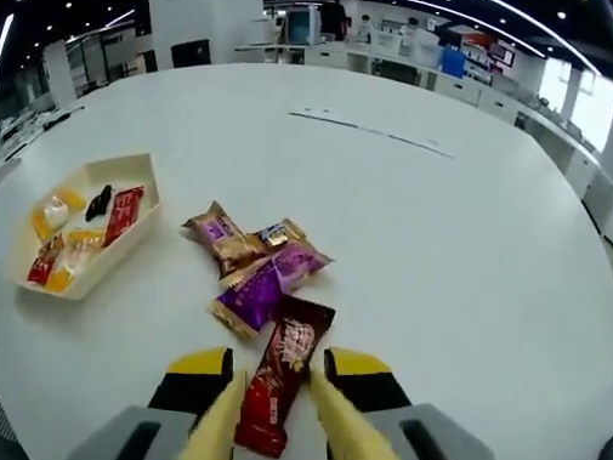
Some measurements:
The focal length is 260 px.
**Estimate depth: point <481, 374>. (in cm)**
About 13.0 cm.

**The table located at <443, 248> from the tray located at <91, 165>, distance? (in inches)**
About 16.7 in.

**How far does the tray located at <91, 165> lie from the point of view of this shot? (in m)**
Looks like 0.242 m.

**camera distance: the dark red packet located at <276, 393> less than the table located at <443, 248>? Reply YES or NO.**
YES

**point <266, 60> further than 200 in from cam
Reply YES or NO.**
NO

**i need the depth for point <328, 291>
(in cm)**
17.8 cm from the camera.

